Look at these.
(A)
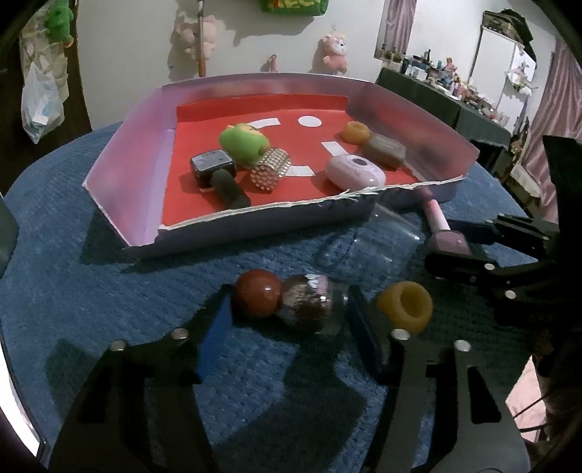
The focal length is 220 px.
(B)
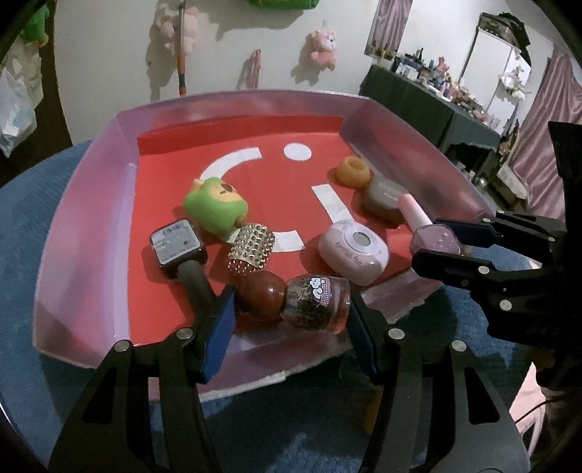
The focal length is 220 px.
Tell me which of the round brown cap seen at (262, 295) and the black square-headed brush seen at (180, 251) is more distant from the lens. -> black square-headed brush
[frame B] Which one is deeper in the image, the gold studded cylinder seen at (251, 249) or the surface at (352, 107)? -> surface at (352, 107)
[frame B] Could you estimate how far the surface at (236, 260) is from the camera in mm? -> 130
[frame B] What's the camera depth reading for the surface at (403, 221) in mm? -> 193
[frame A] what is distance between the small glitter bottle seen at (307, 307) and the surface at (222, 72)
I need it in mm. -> 1248
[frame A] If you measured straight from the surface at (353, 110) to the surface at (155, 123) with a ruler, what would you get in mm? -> 293
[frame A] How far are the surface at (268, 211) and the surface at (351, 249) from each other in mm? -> 67
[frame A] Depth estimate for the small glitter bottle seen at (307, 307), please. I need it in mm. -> 99
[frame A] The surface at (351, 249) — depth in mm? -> 149
